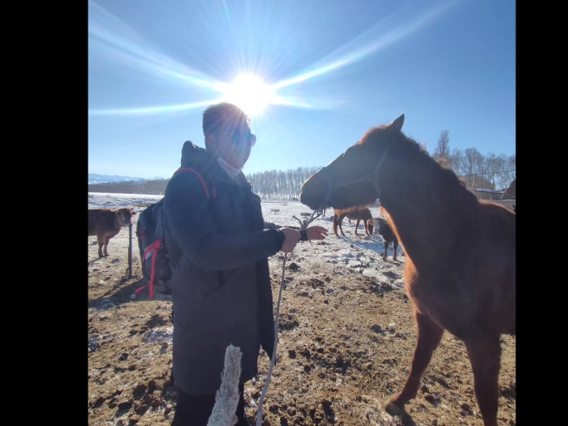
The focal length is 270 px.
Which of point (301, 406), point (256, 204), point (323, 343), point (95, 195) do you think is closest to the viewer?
point (256, 204)

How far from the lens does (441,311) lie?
2.18m

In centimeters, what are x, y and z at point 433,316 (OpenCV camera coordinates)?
(132, 91, 229)

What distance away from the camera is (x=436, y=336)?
2661 millimetres

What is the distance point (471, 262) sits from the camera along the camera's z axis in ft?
6.86

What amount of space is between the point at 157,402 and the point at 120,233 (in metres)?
12.7

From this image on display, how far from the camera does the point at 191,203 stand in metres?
1.59

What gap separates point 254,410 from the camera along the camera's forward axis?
2728 millimetres

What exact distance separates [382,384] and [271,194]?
2893 inches

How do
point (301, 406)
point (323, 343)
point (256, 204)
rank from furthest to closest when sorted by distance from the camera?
1. point (323, 343)
2. point (301, 406)
3. point (256, 204)

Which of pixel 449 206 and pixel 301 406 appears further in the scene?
pixel 301 406

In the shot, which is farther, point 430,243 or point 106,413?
point 106,413

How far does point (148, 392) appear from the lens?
119 inches

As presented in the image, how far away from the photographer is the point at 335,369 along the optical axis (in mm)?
3266

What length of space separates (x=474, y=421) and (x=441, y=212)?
2175 mm

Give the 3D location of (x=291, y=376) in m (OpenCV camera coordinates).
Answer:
(0.09, 1.90, 3.17)

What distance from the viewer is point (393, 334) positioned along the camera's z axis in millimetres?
4007

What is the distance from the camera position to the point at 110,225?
935cm

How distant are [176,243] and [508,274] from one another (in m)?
2.59

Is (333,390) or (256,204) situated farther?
(333,390)

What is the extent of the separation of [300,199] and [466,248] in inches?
58.2

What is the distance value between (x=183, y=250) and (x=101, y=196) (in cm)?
3143

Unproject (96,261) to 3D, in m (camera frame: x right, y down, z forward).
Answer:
(-5.78, 1.49, 8.72)
